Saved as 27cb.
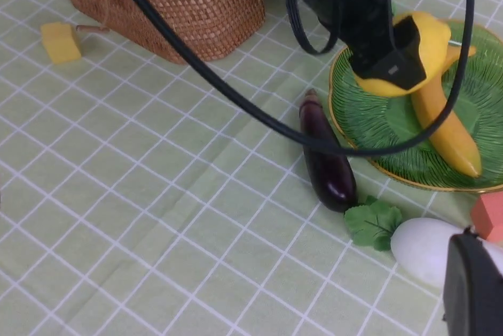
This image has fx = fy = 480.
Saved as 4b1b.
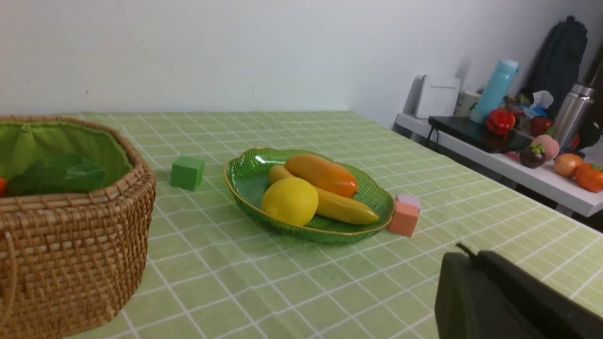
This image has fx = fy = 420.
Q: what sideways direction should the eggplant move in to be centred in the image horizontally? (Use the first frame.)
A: Left
